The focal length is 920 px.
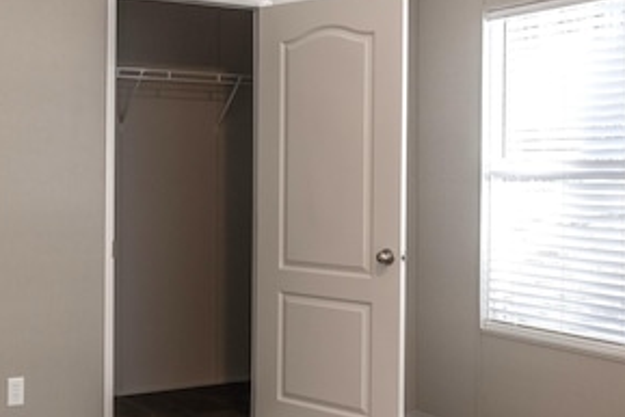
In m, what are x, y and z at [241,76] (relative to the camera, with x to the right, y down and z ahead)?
(-0.42, -0.78, 5.42)

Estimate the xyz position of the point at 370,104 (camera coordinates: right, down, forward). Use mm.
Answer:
(245, -452, 4051)

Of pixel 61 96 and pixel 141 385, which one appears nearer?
pixel 61 96

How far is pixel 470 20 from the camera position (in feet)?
15.6

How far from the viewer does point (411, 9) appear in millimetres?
5084

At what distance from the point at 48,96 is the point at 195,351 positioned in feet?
6.86

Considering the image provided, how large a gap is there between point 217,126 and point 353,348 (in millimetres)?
1821

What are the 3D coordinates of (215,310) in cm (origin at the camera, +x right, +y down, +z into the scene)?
(-58, 60, 544)

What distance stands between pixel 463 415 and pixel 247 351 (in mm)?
1385

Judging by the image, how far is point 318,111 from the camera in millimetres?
4224

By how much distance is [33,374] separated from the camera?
12.6 feet

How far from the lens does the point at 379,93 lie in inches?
158

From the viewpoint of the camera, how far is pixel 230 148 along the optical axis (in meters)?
5.47

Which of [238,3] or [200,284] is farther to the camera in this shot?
[200,284]

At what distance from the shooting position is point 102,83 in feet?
13.0

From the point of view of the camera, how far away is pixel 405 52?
3937 mm

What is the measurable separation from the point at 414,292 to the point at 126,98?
190 cm

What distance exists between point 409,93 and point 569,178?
3.50 ft

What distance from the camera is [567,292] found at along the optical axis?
172 inches

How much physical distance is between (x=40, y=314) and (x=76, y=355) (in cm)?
26

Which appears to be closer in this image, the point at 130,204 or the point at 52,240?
the point at 52,240
